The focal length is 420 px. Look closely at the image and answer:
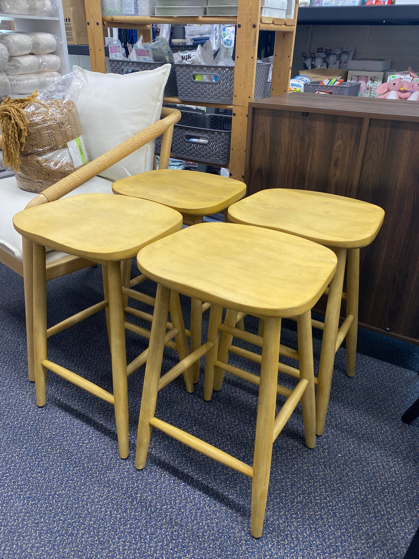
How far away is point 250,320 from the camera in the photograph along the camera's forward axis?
5.65 feet

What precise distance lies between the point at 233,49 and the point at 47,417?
162 centimetres

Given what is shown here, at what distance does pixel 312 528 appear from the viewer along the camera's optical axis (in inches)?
38.4

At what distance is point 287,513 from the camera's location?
3.30 ft

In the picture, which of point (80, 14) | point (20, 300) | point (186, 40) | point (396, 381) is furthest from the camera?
point (80, 14)

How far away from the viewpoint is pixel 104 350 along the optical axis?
1.53m

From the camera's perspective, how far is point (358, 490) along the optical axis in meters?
1.07

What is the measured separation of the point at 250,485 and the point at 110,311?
569 mm

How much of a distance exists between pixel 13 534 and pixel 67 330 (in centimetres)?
80

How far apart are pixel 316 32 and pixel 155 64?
2000 millimetres

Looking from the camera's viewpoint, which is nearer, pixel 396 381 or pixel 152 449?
pixel 152 449

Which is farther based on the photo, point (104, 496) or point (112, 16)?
point (112, 16)

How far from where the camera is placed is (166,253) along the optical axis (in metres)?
0.88

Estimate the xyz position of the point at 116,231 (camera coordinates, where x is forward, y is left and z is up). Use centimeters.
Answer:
(101, 23, 12)

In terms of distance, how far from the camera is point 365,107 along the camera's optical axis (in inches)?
51.2

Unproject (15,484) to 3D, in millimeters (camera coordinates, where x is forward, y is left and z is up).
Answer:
(1051, 491, -517)

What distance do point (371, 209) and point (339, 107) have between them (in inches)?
15.1

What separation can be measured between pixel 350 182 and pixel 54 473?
1.21m

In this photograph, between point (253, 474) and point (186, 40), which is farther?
point (186, 40)

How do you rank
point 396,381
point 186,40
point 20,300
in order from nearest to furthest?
point 396,381 < point 20,300 < point 186,40

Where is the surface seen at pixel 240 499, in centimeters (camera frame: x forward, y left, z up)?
(103, -8, -54)

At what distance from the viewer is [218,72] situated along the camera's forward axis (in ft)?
5.40

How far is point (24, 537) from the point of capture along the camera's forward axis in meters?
0.94
